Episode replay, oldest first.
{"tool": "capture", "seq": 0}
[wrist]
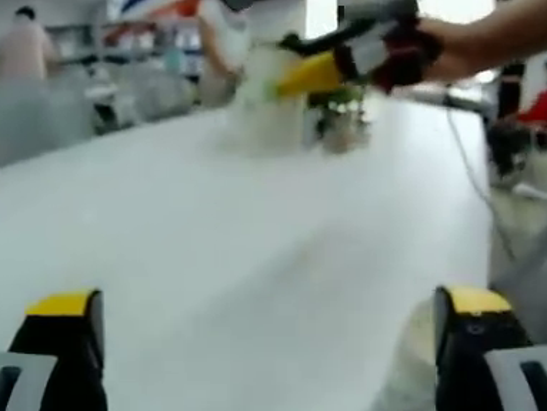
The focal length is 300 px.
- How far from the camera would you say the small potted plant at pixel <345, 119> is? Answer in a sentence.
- The estimated depth of the small potted plant at pixel <345, 119> from the camera is 80.6 centimeters.
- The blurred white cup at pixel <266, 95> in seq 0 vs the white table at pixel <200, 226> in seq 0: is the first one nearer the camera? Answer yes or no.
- Yes
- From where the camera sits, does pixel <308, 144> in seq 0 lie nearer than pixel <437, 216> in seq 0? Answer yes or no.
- No
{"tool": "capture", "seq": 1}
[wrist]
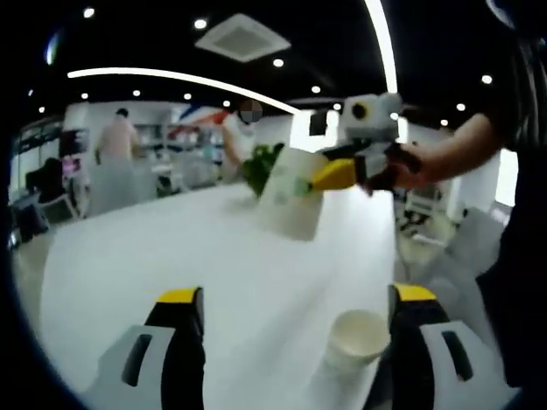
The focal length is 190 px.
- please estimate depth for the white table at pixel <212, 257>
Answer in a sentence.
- The white table at pixel <212, 257> is at a depth of 47.8 centimeters.
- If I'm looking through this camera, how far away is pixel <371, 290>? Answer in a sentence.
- Seen from the camera, pixel <371, 290> lies at a depth of 36.2 centimeters.
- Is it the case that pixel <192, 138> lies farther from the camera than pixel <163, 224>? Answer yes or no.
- Yes
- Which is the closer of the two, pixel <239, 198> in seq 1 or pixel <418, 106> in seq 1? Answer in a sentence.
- Comparing pixel <239, 198> in seq 1 with pixel <418, 106> in seq 1, the nearer to the camera is pixel <239, 198> in seq 1.
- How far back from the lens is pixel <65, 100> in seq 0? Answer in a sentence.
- The z-distance from the camera to pixel <65, 100> in seq 0 is 85.4 centimeters.
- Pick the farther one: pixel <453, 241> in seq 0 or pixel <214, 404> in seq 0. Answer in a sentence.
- Between pixel <214, 404> in seq 0 and pixel <453, 241> in seq 0, the one that lies farther from the camera is pixel <453, 241> in seq 0.
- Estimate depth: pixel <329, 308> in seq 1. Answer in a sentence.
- From where the picture was taken, pixel <329, 308> in seq 1 is about 31.8 centimeters away.
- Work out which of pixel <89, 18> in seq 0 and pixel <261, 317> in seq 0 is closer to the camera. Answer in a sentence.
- Of the two, pixel <89, 18> in seq 0 and pixel <261, 317> in seq 0, the one nearest the camera is pixel <261, 317> in seq 0.
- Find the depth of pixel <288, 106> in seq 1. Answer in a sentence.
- Relative to the camera, pixel <288, 106> in seq 1 sits at a depth of 527.4 centimeters.
